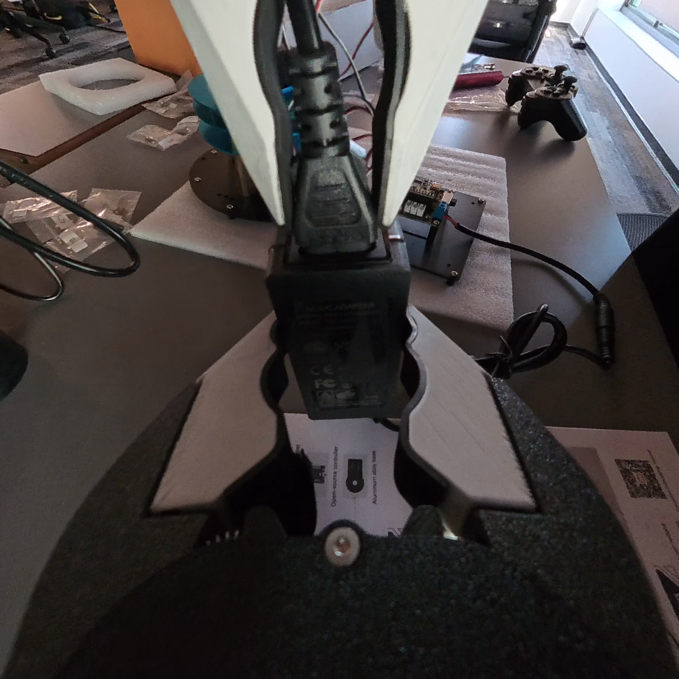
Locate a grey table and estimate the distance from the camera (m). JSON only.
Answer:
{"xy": [131, 371], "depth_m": 0.199}

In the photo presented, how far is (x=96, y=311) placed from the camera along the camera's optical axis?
225 mm

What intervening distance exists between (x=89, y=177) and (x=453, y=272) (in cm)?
35.7

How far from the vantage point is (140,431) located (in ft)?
0.583

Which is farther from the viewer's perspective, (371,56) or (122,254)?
(371,56)

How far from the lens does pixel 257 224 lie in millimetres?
284

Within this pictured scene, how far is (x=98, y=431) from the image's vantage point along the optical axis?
0.579 ft

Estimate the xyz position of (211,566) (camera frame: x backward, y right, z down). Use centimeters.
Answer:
(-4.9, -2.0, 3.5)

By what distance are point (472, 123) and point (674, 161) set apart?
256.6 centimetres

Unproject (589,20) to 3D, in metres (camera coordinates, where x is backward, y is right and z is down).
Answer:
(-3.699, 2.954, -3.761)

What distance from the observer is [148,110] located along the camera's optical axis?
414 mm

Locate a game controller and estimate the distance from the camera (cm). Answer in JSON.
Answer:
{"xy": [547, 95], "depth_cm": 41.7}

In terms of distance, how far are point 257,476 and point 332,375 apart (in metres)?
0.071

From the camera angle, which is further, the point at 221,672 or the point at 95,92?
the point at 95,92

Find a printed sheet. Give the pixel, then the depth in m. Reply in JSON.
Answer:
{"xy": [666, 536], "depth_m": 0.159}

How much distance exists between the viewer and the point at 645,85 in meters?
2.413

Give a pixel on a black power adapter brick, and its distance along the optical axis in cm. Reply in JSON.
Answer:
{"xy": [337, 350], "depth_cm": 12.4}

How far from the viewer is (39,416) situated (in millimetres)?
180

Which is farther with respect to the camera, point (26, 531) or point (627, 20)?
point (627, 20)

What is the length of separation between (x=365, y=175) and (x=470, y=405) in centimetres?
6.9

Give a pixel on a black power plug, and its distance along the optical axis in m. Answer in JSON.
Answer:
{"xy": [333, 210], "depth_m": 0.092}

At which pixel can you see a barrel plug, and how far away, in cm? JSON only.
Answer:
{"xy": [605, 330], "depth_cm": 22.9}

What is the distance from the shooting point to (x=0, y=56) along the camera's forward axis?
2.395m
